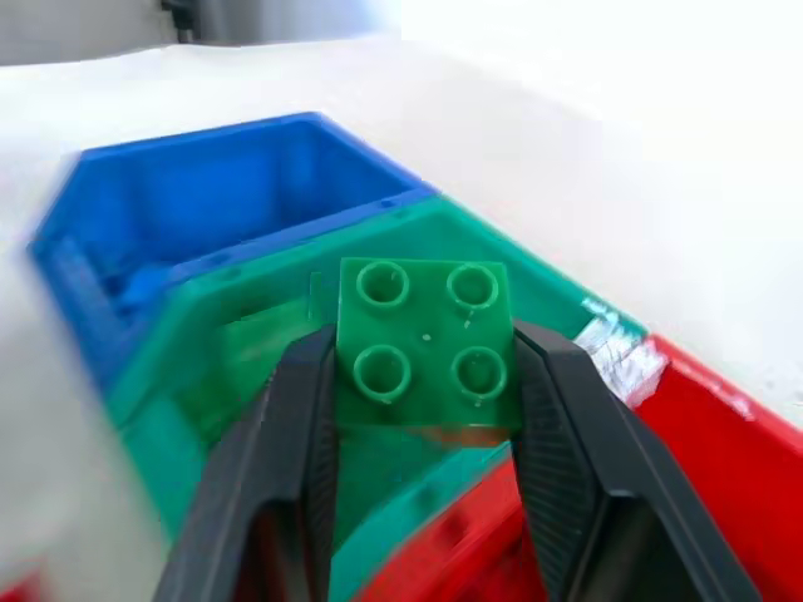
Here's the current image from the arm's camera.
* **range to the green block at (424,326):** 8.8 centimetres
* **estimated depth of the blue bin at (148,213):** 28.4 centimetres
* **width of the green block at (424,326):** 3.0 centimetres
